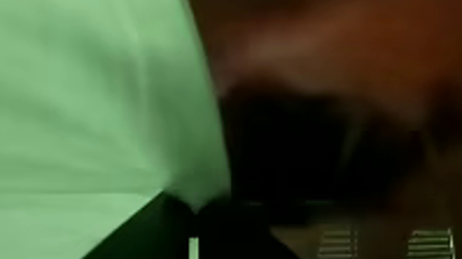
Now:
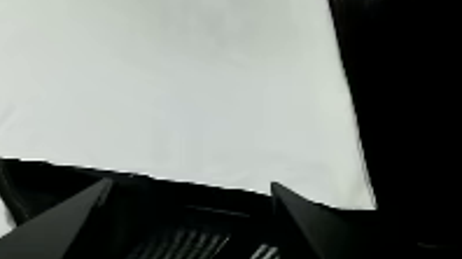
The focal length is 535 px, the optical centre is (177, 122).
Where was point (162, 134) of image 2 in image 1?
out of view
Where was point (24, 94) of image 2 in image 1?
out of view
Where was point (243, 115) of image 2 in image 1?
out of view
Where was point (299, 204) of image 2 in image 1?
on the gripper
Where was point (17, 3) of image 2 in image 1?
out of view
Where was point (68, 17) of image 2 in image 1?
out of view
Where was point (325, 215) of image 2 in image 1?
on the gripper
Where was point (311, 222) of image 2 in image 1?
on the gripper
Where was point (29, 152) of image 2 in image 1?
out of view
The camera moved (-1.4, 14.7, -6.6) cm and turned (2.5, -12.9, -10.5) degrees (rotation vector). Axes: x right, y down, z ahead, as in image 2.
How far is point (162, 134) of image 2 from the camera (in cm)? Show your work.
In image 1: out of view, so can't triangulate
Depth: about 39.0 cm
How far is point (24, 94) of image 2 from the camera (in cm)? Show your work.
In image 1: out of view, so can't triangulate
Depth: about 45.7 cm
